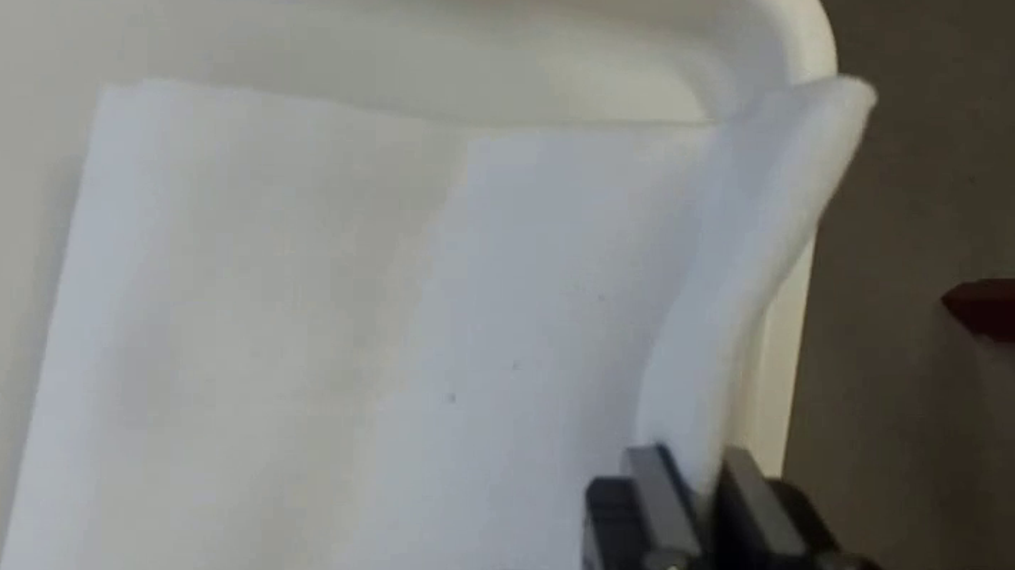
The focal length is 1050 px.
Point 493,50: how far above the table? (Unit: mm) 0
